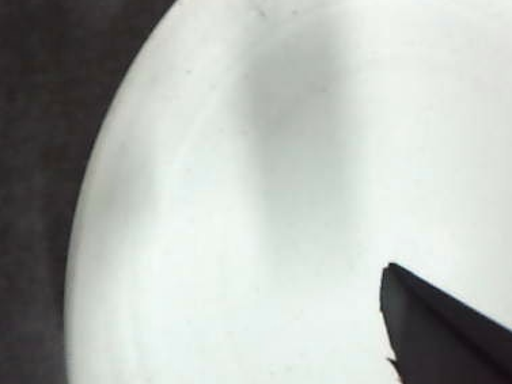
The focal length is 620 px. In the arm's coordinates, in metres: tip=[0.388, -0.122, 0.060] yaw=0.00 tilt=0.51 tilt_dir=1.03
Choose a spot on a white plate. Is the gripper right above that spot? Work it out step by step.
White plate: pixel (372, 88)
Where the gripper would land: (154, 265)
Offset right in the picture ≈ 0.064 m
Offset up in the picture ≈ 0.046 m
Picture right, in the arm's axes = (cos(yaw), sin(yaw)) = (cos(0.00), sin(0.00)) = (1.000, 0.000)
Picture up, in the arm's axes = (-sin(yaw), cos(yaw)) = (0.000, 1.000)
Move = offset right × picture right + offset up × picture up = 0.064 × (1.000, 0.000) + 0.046 × (0.000, 1.000) = (0.064, 0.046) m
Goal = tip + move = (0.388, -0.122) + (0.064, 0.046) = (0.452, -0.076) m
Length of the move = √(0.064² + 0.046²) = 0.079 m
Lined up (within 0.02 m)? 0.079 ≥ 0.02, so no
